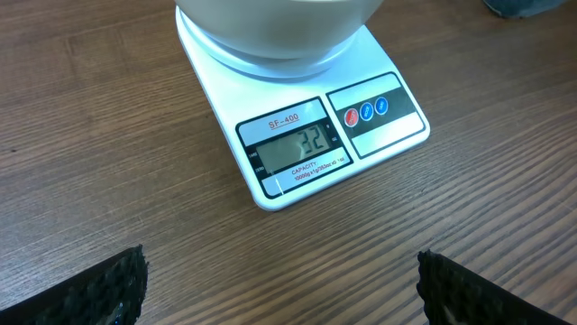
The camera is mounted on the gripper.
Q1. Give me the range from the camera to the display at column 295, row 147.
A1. Estimated at 20.2 cm.

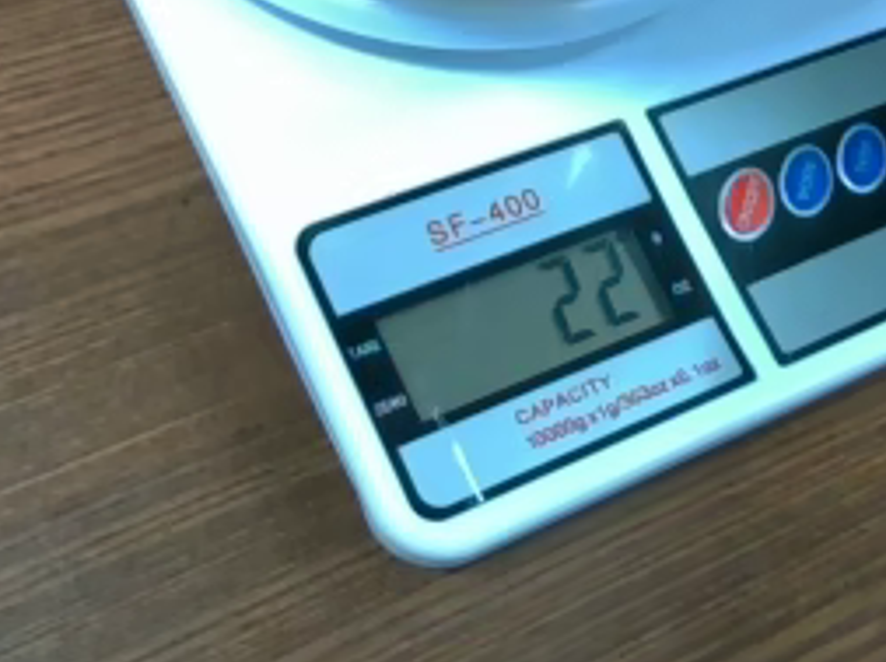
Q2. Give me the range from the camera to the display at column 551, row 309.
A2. Estimated at 20.3 cm.

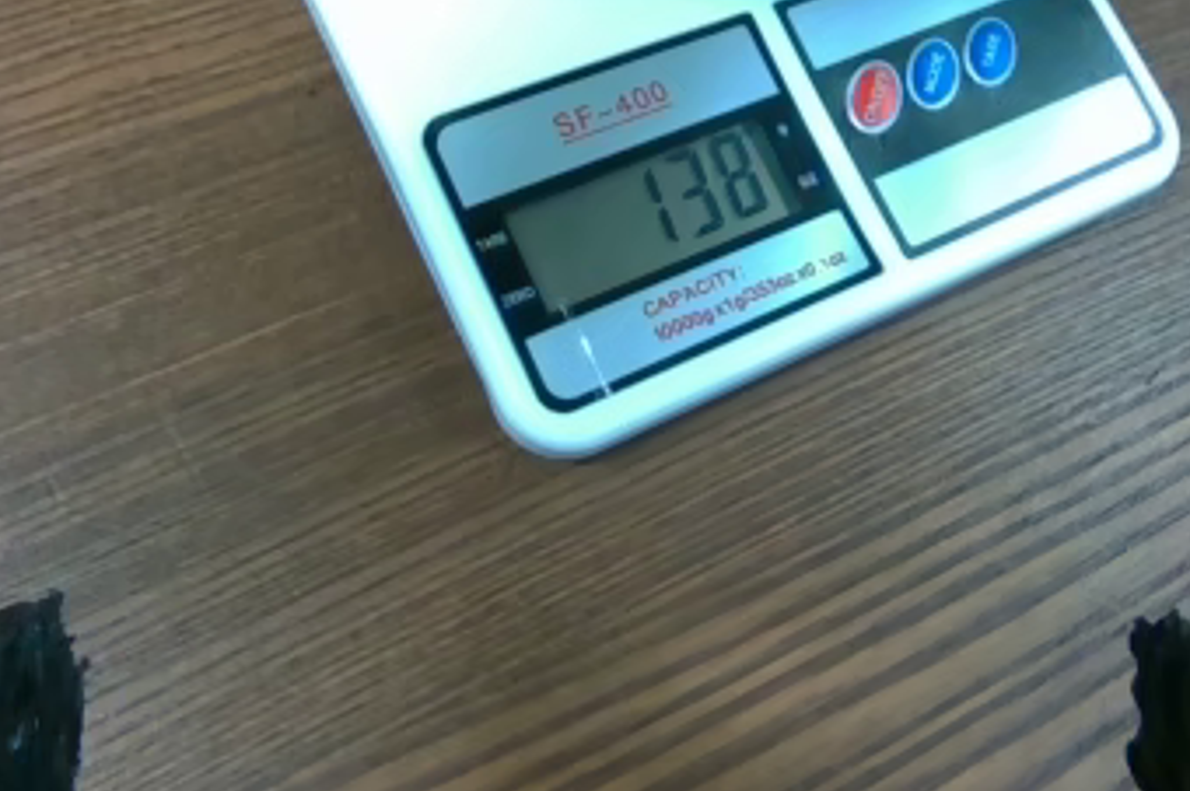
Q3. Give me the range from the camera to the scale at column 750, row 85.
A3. Estimated at 21.1 cm.

